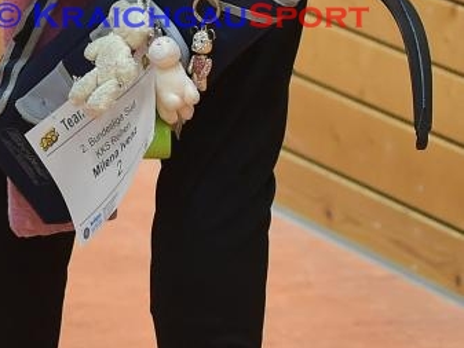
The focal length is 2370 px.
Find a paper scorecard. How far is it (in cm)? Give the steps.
Location: (97, 153)
Edges: (66, 205), (148, 69)
Apparent span = √((148 − 66)² + (205 − 69)²) = 159 px
Real span ≈ 17.8 cm
Distance from the camera = focal length × real span ÷ apparent span = 2370 × 17.8 ÷ 159 = 265.3 cm
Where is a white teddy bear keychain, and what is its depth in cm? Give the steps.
Location: (112, 61)
Edges: (87, 113), (138, 7)
Apparent span = √((138 − 87)² + (113 − 7)²) = 118 px
Real span ≈ 12.9 cm
Distance from the camera = focal length × real span ÷ apparent span = 2370 × 12.9 ÷ 118 = 259.1 cm
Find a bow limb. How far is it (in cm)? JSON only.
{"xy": [409, 41], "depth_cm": 268.8}
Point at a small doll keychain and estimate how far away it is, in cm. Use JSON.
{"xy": [204, 36], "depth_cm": 260.0}
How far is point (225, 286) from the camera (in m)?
2.689
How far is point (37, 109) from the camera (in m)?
2.680
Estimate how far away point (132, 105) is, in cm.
265.3
